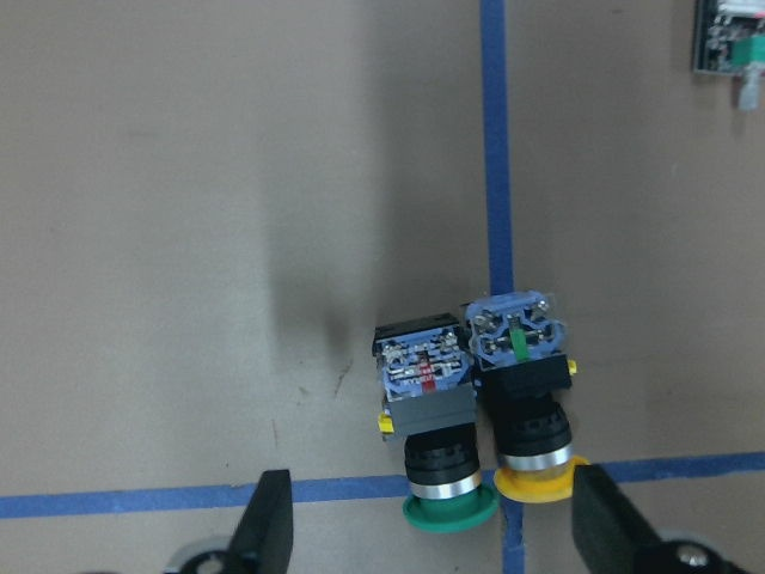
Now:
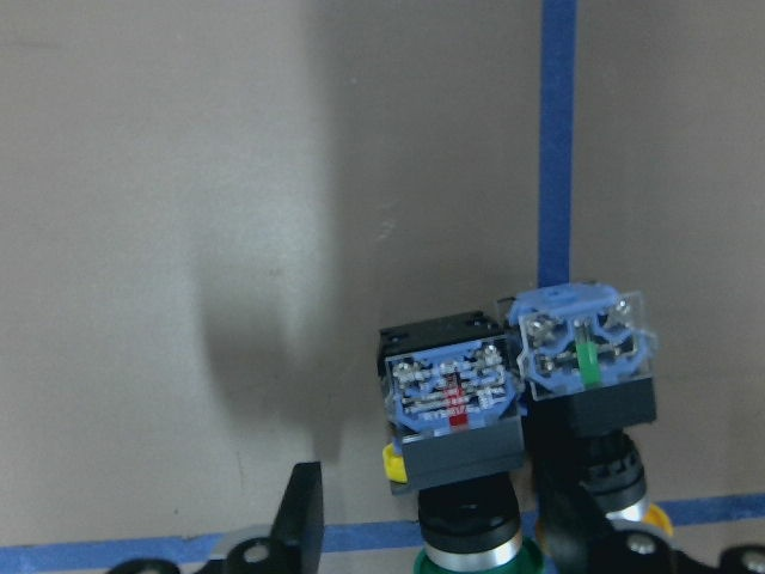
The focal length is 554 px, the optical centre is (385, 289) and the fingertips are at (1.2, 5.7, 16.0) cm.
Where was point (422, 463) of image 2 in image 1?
[403, 416]
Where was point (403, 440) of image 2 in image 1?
[389, 401]
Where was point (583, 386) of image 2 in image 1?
[517, 361]
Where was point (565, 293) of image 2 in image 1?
[507, 297]
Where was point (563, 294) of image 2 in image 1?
[505, 298]
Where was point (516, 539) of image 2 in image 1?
[476, 476]
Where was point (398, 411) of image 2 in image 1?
[385, 379]
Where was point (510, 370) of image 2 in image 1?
[464, 349]
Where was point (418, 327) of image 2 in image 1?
[402, 323]
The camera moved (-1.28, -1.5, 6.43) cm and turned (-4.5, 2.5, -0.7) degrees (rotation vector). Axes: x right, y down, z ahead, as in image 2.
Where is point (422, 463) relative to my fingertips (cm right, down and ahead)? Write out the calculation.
In image 1: (403, 416)
Lens distortion: small
With the camera's turn undone = (403, 416) rotated by (4.5, -2.5, 0.7) degrees = (377, 371)
Parallax in y = 371 - 463 = -92 px
Pixels from centre = 371 - 289 = 82 px
Depth = (focal length · move down - pixels from centre · move ahead) / parallax = (554 · (-1.5) - 82 · 6.43) / (-92) = (-831 - 527.26) / (-92) = -1358.26 / (-92) = 14.8 cm
Right of the camera = (x - centre x) · depth / focal length = (422 - 385) · 14.8 / 554 = 1.0 cm
Down from the camera = (y - centre y) · depth / focal length = (463 - 289) · 14.8 / 554 = 4.6 cm
From the fingertips = (right, down, depth) - fingertips = (1.0, 4.6, 14.8) - (1.2, 5.7, 16.0) = (-0.2, -1.1, -1.2) cm
Between the fingers? maybe
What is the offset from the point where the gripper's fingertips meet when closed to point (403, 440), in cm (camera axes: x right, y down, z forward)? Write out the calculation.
In image 1: (389, 401)
Lens distortion: small
With the camera's turn undone = (389, 401) rotated by (4.5, -2.5, 0.7) degrees = (364, 356)
Parallax in y = 356 - 440 = -84 px
Pixels from centre = 356 - 289 = 67 px
Depth = (focal length · move down - pixels from centre · move ahead) / parallax = (554 · (-1.5) - 67 · 6.43) / (-84) = (-831 - 430.81) / (-84) = -1261.81 / (-84) = 15.0 cm
Right of the camera = (x - centre x) · depth / focal length = (403 - 385) · 15.0 / 554 = 0.5 cm
Down from the camera = (y - centre y) · depth / focal length = (440 - 289) · 15.0 / 554 = 4.1 cm
From the fingertips = (right, down, depth) - fingertips = (0.5, 4.1, 15.0) - (1.2, 5.7, 16.0) = (-0.7, -1.6, -1.0) cm
Between the fingers? maybe
